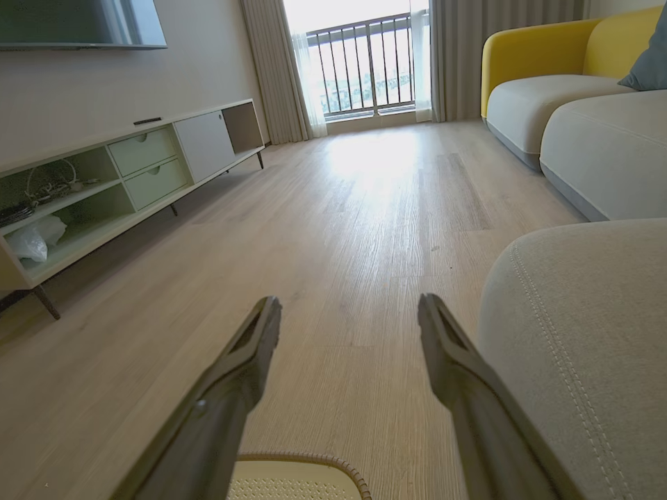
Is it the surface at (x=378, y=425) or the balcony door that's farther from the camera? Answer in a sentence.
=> That would be the balcony door.
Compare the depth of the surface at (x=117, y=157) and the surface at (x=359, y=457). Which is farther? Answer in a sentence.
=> The surface at (x=117, y=157) is the farther one.
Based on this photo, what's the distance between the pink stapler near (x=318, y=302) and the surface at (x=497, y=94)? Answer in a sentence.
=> The camera can't see the pink stapler from here.
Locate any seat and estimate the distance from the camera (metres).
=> (x=631, y=334), 0.26 metres
